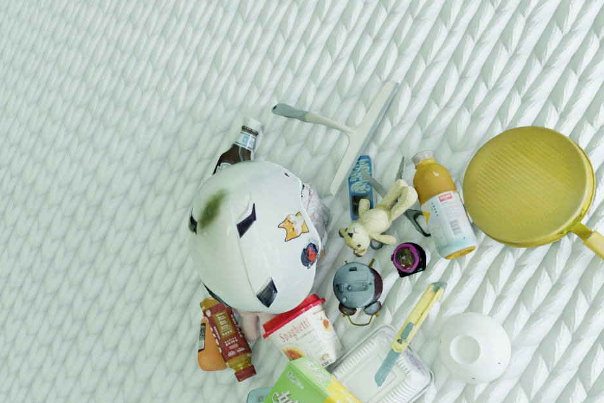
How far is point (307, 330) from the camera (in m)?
1.04
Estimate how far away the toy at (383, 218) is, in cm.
104.3
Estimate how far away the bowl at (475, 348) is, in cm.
96.9
